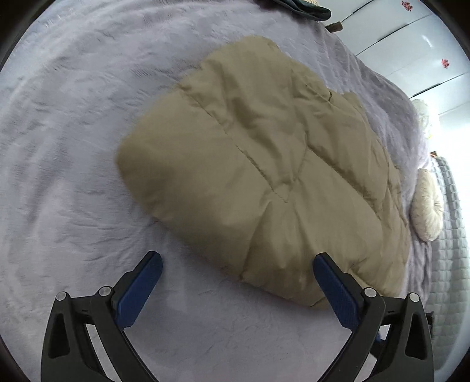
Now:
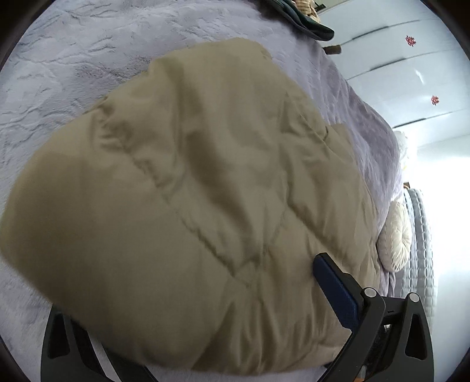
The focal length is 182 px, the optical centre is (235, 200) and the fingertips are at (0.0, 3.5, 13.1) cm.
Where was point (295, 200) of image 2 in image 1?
[312, 143]
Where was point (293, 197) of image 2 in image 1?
[310, 141]
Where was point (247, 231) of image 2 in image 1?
[278, 159]
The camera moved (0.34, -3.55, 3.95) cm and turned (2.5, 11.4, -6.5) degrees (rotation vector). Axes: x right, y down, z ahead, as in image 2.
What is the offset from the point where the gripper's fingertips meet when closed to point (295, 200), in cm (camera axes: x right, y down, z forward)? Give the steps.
Same point in image 1: (312, 143)
Lens distortion: too large to triangulate
Depth by eye ≈ 11.6 cm
Right of the camera = (x - centre x) × depth / focal length = (295 - 235) × 11.6 / 182 = 3.8 cm
Down from the camera = (y - centre y) × depth / focal length = (200 - 200) × 11.6 / 182 = 0.0 cm
Offset = (right, down, depth) - fingertips = (3.8, 0.0, 11.6) - (0.0, 3.5, 13.1) = (3.8, -3.5, -1.5) cm
If I closed now, would that point be between the fingertips? no
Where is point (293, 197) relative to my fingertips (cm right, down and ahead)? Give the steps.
Same point in image 1: (310, 141)
Lens distortion: too large to triangulate
Depth by eye ≈ 11.6 cm
Right of the camera = (x - centre x) × depth / focal length = (293 - 235) × 11.6 / 182 = 3.7 cm
Down from the camera = (y - centre y) × depth / focal length = (197 - 200) × 11.6 / 182 = -0.2 cm
Offset = (right, down, depth) - fingertips = (3.7, -0.2, 11.6) - (0.0, 3.5, 13.1) = (3.7, -3.7, -1.5) cm
If I closed now, would that point be between the fingertips? no
